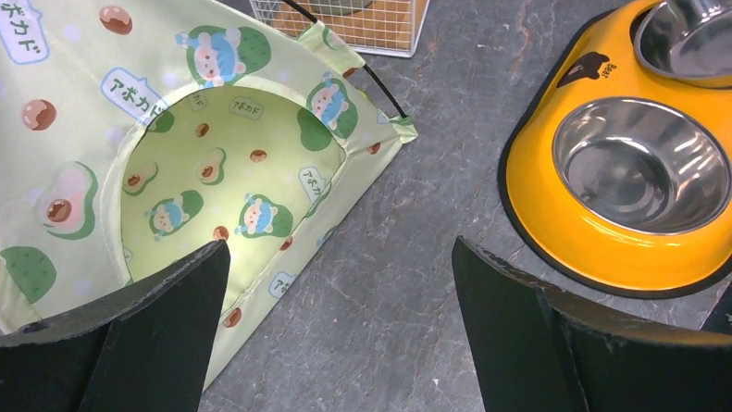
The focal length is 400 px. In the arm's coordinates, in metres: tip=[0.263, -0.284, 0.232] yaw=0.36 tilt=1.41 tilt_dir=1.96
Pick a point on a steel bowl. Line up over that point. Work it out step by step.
Steel bowl: at (640, 159)
Spot straight below the gripper: (374, 351)
Offset right in the image ≈ 0.264 m
Offset up in the image ≈ 0.168 m
Image right, in the arm's axes = (cos(yaw), sin(yaw)) = (cos(0.36), sin(0.36)) = (0.936, 0.352)
Image up, in the arm's axes = (-sin(yaw), cos(yaw)) = (-0.352, 0.936)
Move = offset right × image right + offset up × image up = 0.264 × (0.936, 0.352) + 0.168 × (-0.352, 0.936) = (0.188, 0.250) m
New position = tip + move = (0.263, -0.284) + (0.188, 0.250) = (0.451, -0.034) m
Length of the move = √(0.188² + 0.250²) = 0.313 m
Lined up already (within 0.02 m)? 0.313 ≥ 0.02, so no
